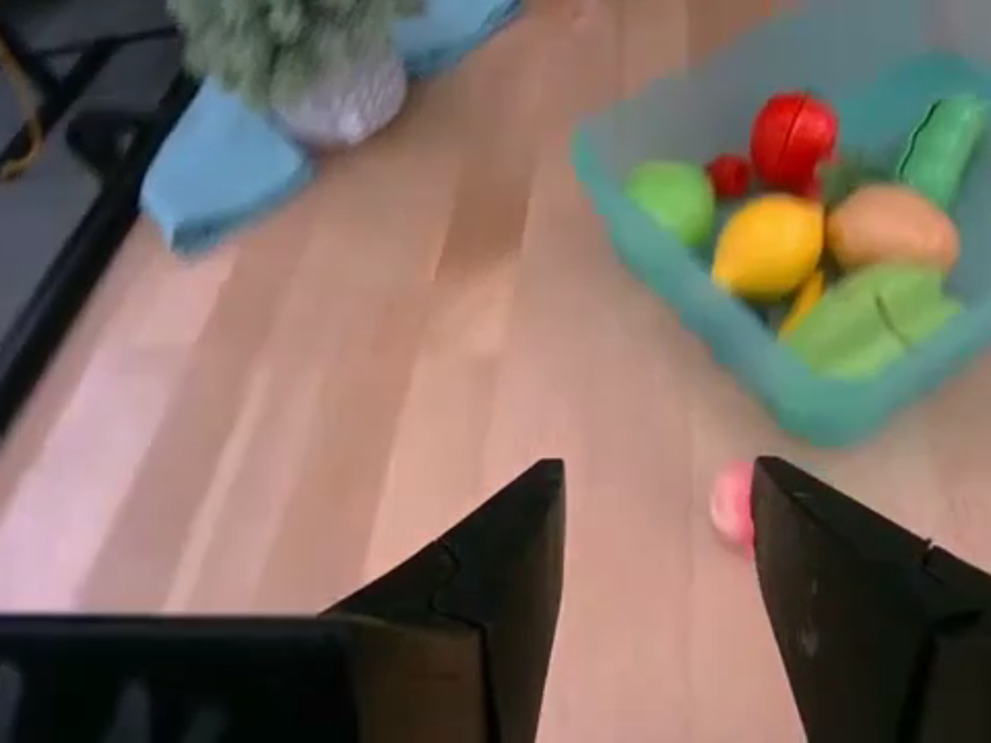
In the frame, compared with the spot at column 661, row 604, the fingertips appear higher.
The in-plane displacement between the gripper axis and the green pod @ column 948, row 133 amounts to 0.166 m to the right and 0.058 m up.
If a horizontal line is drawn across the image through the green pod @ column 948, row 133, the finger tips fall below it.
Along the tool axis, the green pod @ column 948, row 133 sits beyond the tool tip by 0.250 m.
